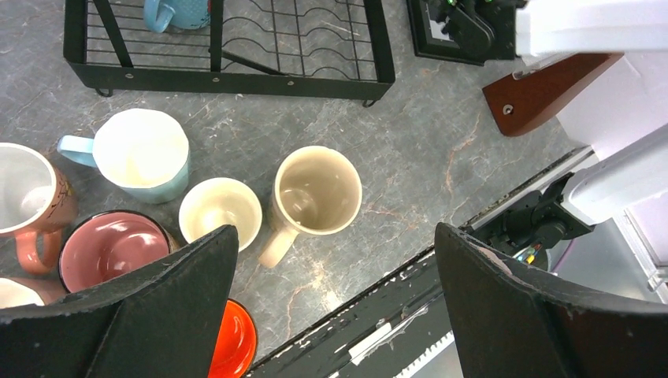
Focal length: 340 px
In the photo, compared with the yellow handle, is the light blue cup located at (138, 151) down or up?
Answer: Up.
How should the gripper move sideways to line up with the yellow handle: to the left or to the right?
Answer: Left.
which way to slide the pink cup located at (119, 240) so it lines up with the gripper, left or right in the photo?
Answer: Right.
